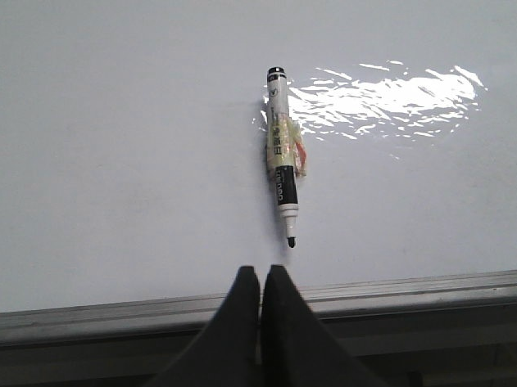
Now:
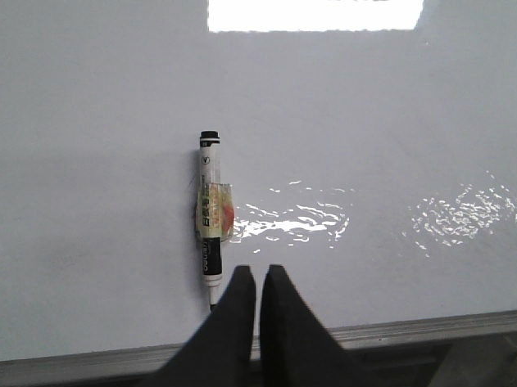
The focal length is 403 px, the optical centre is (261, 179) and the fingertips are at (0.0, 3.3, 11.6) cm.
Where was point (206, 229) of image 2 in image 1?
[278, 158]
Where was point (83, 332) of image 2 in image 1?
[159, 276]
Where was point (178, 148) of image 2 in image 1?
[246, 98]
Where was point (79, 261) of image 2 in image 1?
[155, 204]
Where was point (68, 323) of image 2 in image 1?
[144, 266]
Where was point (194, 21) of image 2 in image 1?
out of view
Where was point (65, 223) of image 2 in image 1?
[142, 169]
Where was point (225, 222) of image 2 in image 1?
[298, 156]
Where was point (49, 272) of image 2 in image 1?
[127, 215]
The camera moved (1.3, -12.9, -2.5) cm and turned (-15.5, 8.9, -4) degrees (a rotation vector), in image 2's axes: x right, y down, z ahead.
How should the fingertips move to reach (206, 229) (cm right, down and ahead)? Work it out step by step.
Same point in image 1: (278, 158)
Lens distortion: small
Corrected for the turn = (278, 158) rotated by (15.5, -8.9, 4) degrees = (220, 43)
Disparity in y = 43 - 229 = -186 px
Pixels from centre = 43 - 179 = -136 px
Depth = (focal length * move down - pixels from centre * move ahead) / disparity = (403 * (-12.9) - (-136) * (-2.5)) / (-186) = (-5198.7 - 340) / (-186) = -5538.7 / (-186) = 29.8 cm
Right of the camera = (x - centre x) * depth / focal length = (206 - 261) * 29.8 / 403 = -4.1 cm
Down from the camera = (y - centre y) * depth / focal length = (229 - 179) * 29.8 / 403 = 3.7 cm
Offset = (right, down, depth) - fingertips = (-4.1, 3.7, 29.8) - (0.0, 3.3, 11.6) = (-4.1, 0.4, 18.2) cm
If I closed now, would that point be between the fingertips? no
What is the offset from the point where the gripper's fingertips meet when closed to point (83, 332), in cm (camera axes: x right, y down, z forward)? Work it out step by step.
Same point in image 1: (159, 276)
Lens distortion: small
Corrected for the turn = (159, 276) rotated by (15.5, -8.9, 4) degrees = (89, 157)
Disparity in y = 157 - 332 = -175 px
Pixels from centre = 157 - 179 = -22 px
Depth = (focal length * move down - pixels from centre * move ahead) / disparity = (403 * (-12.9) - (-22) * (-2.5)) / (-175) = (-5198.7 - 55) / (-175) = -5253.7 / (-175) = 30.0 cm
Right of the camera ≈ -13.1 cm
Down from the camera ≈ 11.3 cm
Offset = (right, down, depth) - fingertips = (-13.1, 11.3, 30.0) - (0.0, 3.3, 11.6) = (-13.1, 8.0, 18.4) cm
If I closed now, would that point be between the fingertips? no
